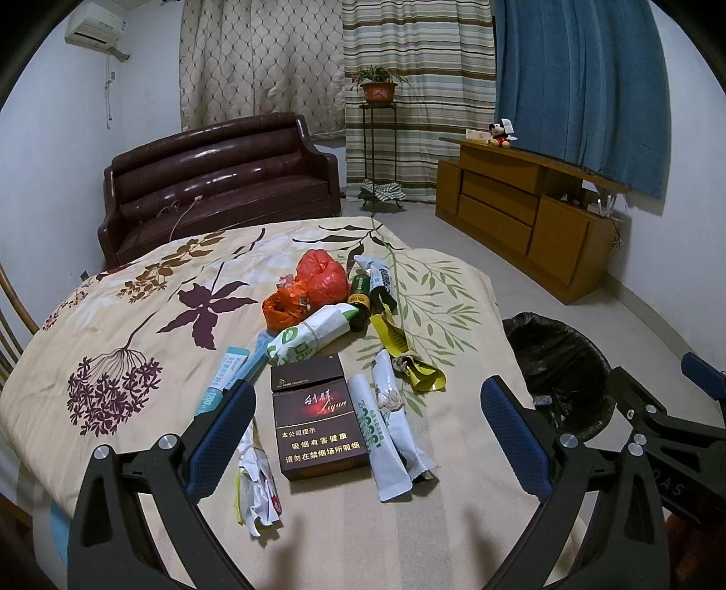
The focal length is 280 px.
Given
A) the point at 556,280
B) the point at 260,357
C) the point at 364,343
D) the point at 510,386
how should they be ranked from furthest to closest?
the point at 556,280 → the point at 364,343 → the point at 260,357 → the point at 510,386

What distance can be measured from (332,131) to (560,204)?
6.996 ft

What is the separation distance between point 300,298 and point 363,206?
7.719 feet

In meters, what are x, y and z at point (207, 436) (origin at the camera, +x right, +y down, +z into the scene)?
(-0.050, 0.041, 0.069)

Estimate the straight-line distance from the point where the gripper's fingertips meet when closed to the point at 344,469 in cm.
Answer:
7.3

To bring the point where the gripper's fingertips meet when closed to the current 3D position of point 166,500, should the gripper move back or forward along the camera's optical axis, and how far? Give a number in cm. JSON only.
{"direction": "back", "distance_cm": 9.1}

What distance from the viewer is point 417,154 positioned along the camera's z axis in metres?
2.181

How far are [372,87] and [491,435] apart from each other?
228.6cm

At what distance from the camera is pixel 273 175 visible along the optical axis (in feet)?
6.842

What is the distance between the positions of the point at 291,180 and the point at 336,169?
1.198 ft

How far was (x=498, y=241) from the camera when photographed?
62.51 inches

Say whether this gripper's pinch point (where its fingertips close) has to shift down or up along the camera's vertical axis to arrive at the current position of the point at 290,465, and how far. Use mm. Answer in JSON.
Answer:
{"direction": "down", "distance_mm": 59}

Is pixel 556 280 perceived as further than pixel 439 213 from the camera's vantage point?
No

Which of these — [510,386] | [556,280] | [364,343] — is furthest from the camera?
[556,280]

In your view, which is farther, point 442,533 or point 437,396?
point 437,396

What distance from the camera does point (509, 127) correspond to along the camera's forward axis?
1377 millimetres

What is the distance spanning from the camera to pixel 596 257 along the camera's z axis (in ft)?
3.578

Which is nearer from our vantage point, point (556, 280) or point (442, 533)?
point (442, 533)

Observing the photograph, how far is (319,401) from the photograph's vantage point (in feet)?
0.582

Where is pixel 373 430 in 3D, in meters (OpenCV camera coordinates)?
(0.004, 0.081, 0.168)

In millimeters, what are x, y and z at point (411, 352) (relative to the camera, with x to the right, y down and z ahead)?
(35, 37, 216)

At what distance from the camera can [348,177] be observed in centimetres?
250.6

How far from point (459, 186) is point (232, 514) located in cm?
205.5

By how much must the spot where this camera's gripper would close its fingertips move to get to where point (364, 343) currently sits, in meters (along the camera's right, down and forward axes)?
(-0.002, 0.000, 0.121)

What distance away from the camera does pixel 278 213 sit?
1862 mm

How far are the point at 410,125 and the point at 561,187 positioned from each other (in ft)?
4.829

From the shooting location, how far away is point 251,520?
0.118 m
